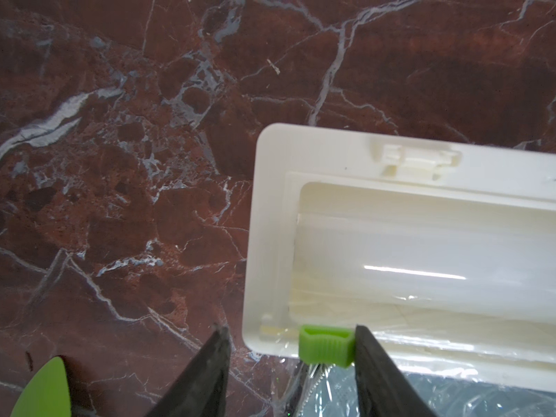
At what distance from the camera does point (489, 179) appear? Reply in plain English. Answer: The camera's distance to point (489, 179) comes out to 8.5 centimetres.
Estimate how far from the lens point (427, 132) is. Reply in plain English. Answer: The depth of point (427, 132) is 15.6 centimetres.
Along the viewing direction, how far away is point (147, 121)? Reply in plain English. Answer: Along the camera's viewing axis, point (147, 121) is 17.6 centimetres out.
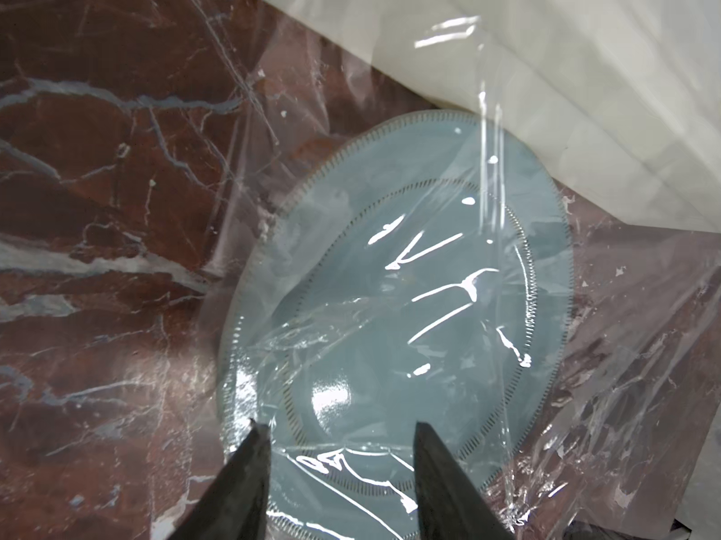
At what distance from the camera does point (512, 373) appear? Reply in plain English. Answer: The camera's distance to point (512, 373) comes out to 21.1 centimetres.
Estimate how far from the lens point (276, 60) is. Reply in plain English. Answer: The depth of point (276, 60) is 12.0 centimetres.
Along the viewing direction, how far away is point (242, 231)? Reply in plain English. Answer: Along the camera's viewing axis, point (242, 231) is 12.6 centimetres out.
